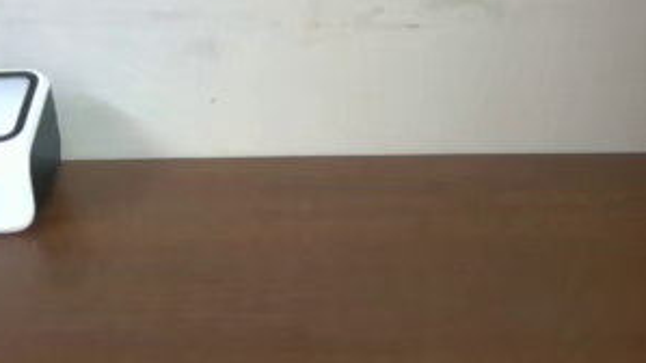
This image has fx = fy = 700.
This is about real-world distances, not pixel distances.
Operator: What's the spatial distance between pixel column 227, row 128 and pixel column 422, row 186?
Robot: 0.180 meters
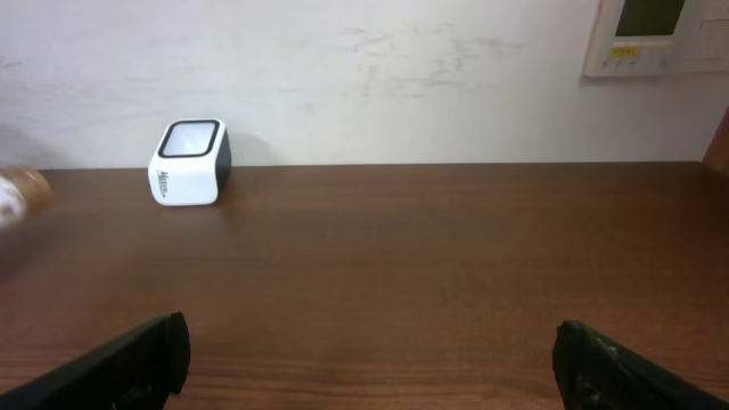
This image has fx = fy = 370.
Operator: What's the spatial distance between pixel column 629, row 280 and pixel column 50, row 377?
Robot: 0.443 meters
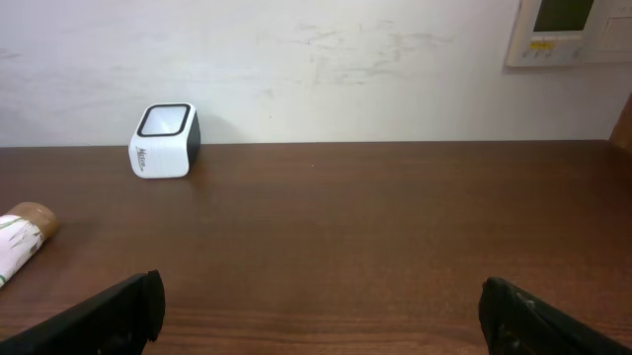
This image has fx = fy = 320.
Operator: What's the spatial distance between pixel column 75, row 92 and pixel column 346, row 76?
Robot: 0.502 meters
